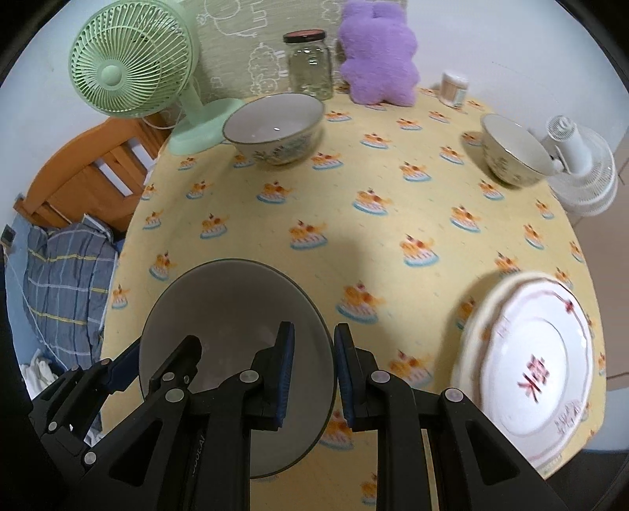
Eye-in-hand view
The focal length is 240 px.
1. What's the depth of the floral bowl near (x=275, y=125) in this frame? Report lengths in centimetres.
28.7 cm
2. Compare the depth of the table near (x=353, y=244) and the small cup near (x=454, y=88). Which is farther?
The small cup
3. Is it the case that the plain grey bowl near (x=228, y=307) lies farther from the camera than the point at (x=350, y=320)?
No
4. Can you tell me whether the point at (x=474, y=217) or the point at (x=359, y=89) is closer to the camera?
The point at (x=474, y=217)
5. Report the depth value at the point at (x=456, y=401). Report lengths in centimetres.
6.1 cm
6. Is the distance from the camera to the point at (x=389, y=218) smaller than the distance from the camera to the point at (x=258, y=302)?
No
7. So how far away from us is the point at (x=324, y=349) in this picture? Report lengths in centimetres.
10.7 cm
